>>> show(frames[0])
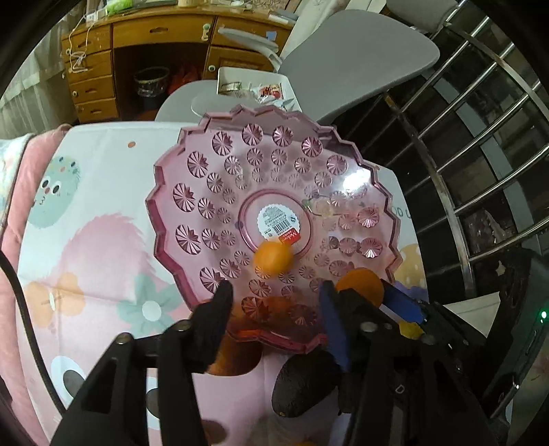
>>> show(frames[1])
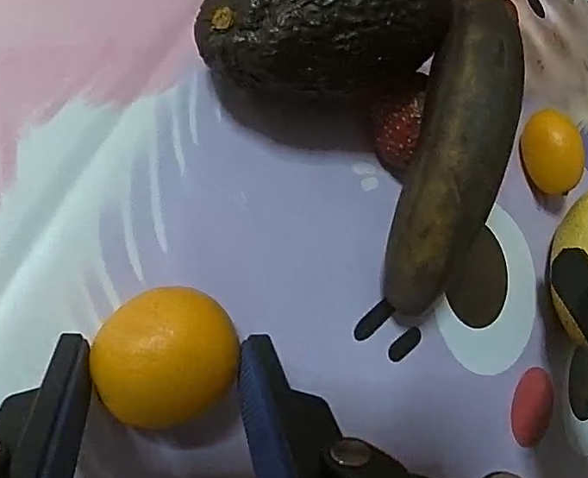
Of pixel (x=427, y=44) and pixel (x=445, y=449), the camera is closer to pixel (x=427, y=44).
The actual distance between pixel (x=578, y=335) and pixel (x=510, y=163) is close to 7.9 cm.
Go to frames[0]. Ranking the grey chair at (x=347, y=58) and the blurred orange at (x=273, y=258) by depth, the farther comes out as the grey chair.
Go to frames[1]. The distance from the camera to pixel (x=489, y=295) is 19.7 cm.
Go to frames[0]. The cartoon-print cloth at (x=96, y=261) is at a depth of 16.8 cm.
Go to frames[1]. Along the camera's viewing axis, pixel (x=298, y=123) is 16.7 cm out.
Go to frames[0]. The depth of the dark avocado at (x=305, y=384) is 14.8 cm.
